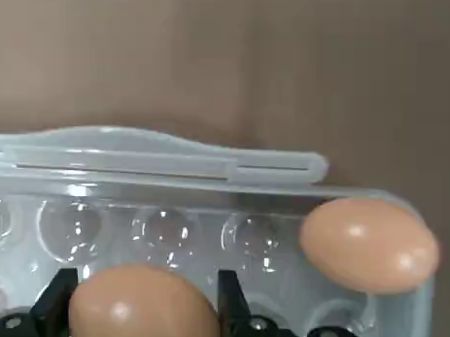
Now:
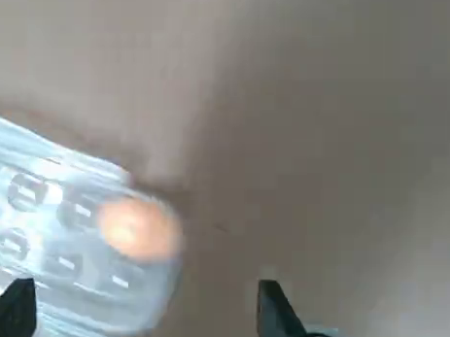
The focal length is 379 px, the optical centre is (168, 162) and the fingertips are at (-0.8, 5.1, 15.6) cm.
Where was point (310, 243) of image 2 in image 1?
out of view
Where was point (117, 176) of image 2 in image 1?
[310, 171]
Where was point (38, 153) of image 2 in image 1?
[177, 172]
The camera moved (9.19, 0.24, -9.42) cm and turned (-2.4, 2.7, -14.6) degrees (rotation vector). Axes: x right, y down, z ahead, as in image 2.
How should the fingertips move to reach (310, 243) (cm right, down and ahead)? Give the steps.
Same point in image 1: out of view, so can't triangulate
Depth ≈ 29.5 cm
Right of the camera = (x − centre x) × depth / focal length = (310 − 168) × 29.5 / 379 = 11.1 cm
Down from the camera = (y − centre y) × depth / focal length = (243 − 162) × 29.5 / 379 = 6.3 cm
Offset = (right, down, depth) − fingertips = (11.1, 6.3, 29.5) − (-0.8, 5.1, 15.6) = (11.9, 1.2, 13.9) cm
Would the fingertips close on that exact spot? no
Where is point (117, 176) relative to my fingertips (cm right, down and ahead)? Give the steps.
Same point in image 1: (310, 171)
Lens distortion: small
Corrected for the turn = (310, 171) rotated by (2.4, -2.7, 14.6) degrees = (285, 188)
Disparity in x = 285 − 117 = 168 px
Pixels from centre = 285 − 168 = 117 px
Depth = (focal length × move right − pixels from centre × move ahead) / disparity = (379 × 9.19 − 117 × (-9.42)) / 168 = (3483.01 − (-1102.14)) / 168 = 4585.15 / 168 = 27.3 cm
Right of the camera = (x − centre x) × depth / focal length = (117 − 168) × 27.3 / 379 = -3.7 cm
Down from the camera = (y − centre y) × depth / focal length = (176 − 162) × 27.3 / 379 = 1.0 cm
Offset = (right, down, depth) − fingertips = (-3.7, 1.0, 27.3) − (-0.8, 5.1, 15.6) = (-2.9, -4.1, 11.7) cm
Would the fingertips close on that exact spot? no
